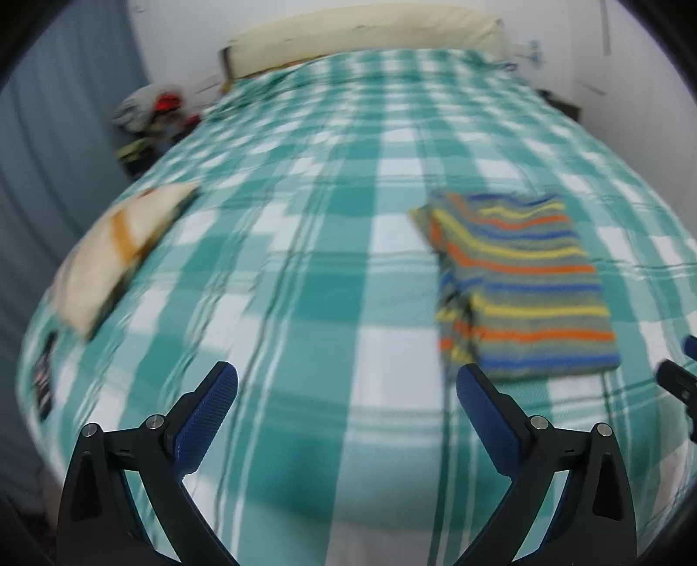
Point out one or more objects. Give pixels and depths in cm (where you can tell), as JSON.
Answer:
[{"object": "small striped knit garment", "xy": [522, 283]}, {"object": "cream headboard", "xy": [361, 34]}, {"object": "green-and-white checked bed", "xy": [304, 270], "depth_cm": 29.3}]

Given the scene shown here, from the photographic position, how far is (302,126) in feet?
2.242

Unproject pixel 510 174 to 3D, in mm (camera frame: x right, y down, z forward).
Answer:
(280, -191, 363)

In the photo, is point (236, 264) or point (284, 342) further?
point (236, 264)

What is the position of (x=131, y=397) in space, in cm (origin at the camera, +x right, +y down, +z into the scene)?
(-24.9, 12.9, 22.0)

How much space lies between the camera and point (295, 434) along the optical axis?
0.185 metres

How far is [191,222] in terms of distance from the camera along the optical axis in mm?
416

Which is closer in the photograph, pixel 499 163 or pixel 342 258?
pixel 342 258

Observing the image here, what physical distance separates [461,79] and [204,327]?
1393 mm

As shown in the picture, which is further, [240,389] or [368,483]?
[240,389]

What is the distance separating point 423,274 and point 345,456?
0.604 ft

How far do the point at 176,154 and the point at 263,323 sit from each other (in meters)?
1.070

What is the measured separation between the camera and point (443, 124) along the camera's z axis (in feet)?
1.826

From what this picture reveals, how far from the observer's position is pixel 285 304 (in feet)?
0.878

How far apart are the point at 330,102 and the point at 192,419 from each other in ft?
3.585

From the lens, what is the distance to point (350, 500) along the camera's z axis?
14.6cm

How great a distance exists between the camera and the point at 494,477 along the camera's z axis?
0.452 feet

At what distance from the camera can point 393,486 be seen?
0.151 m
